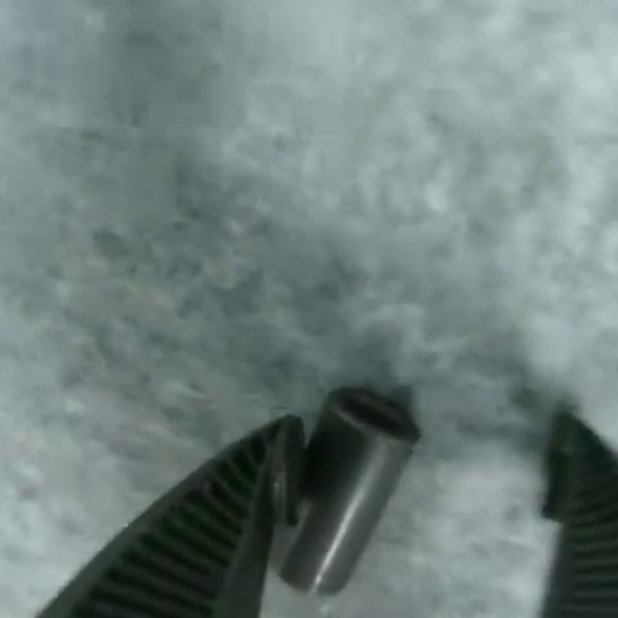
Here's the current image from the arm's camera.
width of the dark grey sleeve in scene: 1.6 cm.
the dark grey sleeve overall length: 3.7 cm.
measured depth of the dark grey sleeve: 11.5 cm.
